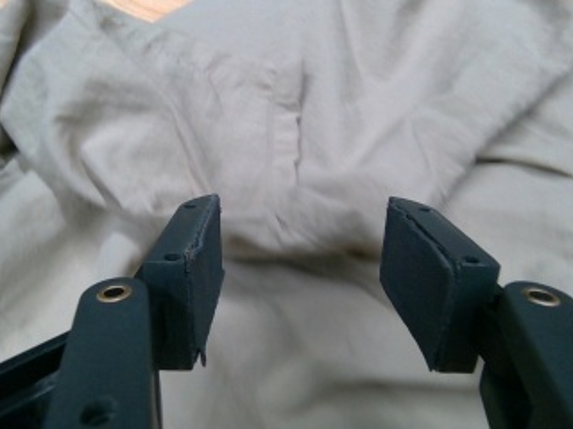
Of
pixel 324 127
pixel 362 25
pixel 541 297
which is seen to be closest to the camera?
pixel 541 297

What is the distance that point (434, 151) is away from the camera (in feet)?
0.62

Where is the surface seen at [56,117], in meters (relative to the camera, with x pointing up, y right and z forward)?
(0.045, -0.105, 0.173)

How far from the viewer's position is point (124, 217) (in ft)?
0.57

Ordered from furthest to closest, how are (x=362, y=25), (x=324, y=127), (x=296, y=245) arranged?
(x=362, y=25) → (x=324, y=127) → (x=296, y=245)

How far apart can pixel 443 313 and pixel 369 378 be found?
72 millimetres

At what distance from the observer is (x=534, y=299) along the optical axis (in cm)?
6.8

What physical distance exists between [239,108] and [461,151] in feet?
0.37

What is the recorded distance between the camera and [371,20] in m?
0.24

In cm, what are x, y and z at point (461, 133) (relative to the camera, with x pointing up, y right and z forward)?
(4.0, 8.5, 19.3)

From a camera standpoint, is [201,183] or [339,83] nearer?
[201,183]

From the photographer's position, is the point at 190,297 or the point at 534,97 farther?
the point at 534,97

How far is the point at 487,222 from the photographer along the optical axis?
0.591ft

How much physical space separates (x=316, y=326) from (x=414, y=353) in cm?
3.7

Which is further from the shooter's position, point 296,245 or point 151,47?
point 151,47

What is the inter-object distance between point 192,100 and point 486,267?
0.17 metres

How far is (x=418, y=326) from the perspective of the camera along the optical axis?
0.278ft

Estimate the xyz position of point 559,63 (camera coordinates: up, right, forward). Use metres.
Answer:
(0.083, 0.149, 0.217)

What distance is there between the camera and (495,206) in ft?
0.60

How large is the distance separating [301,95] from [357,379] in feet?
0.48

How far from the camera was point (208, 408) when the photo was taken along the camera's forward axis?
132 mm

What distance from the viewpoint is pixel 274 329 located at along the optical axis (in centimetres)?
15.1
